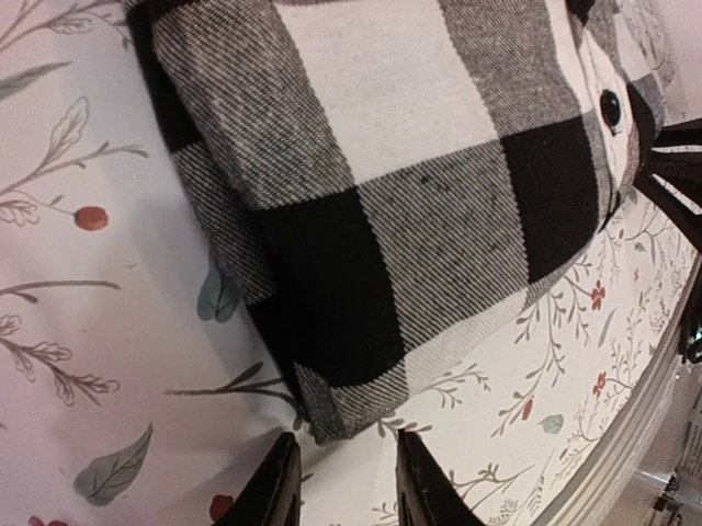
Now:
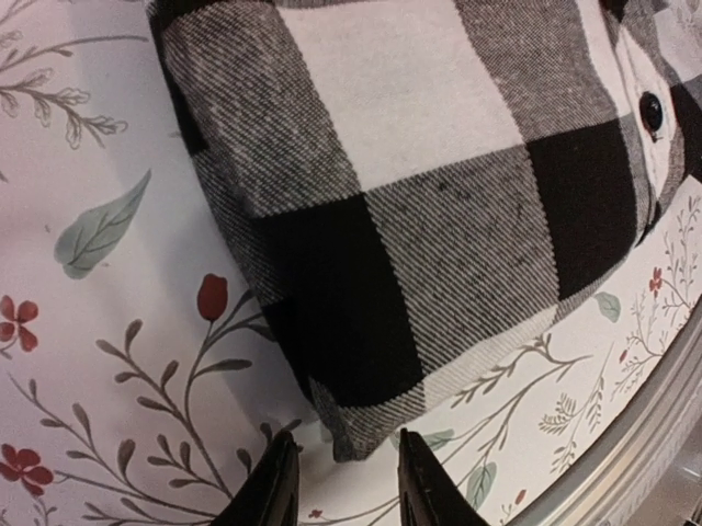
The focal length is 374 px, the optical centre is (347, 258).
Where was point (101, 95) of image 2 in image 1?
[83, 353]
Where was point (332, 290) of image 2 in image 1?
moved
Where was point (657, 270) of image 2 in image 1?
[602, 374]
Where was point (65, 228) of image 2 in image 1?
[79, 470]
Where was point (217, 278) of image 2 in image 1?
[225, 497]
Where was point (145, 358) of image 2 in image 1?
out of view
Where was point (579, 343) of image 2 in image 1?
[523, 461]
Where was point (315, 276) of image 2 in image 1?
moved
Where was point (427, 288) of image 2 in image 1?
moved
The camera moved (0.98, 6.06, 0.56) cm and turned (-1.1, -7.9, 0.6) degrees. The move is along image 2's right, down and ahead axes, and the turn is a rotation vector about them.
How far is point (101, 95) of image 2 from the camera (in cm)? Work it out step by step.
Same point in image 1: (83, 353)
Lens distortion: too large to triangulate
Depth ≈ 7.2 cm
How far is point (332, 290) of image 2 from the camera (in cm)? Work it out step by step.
Same point in image 1: it moved, so can't triangulate
Depth ≈ 6.6 cm
